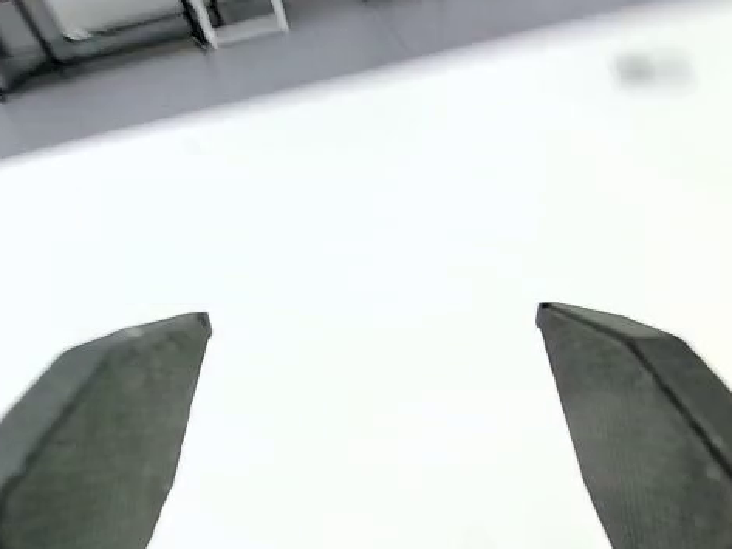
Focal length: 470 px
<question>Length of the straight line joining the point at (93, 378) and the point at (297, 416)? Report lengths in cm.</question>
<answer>18.1 cm</answer>
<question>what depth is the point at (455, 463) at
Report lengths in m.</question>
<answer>0.203 m</answer>
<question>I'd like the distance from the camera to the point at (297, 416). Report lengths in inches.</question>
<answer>9.2 in</answer>
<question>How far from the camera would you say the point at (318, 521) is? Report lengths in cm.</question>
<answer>19.0 cm</answer>
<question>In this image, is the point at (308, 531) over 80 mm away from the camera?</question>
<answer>Yes</answer>
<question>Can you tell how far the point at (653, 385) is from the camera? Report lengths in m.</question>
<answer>0.064 m</answer>
